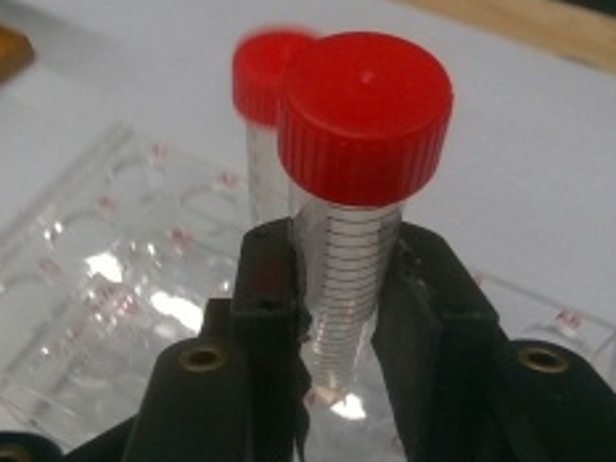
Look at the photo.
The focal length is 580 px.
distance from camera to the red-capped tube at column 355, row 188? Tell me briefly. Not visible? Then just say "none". The depth of the red-capped tube at column 355, row 188 is 5.8 cm.
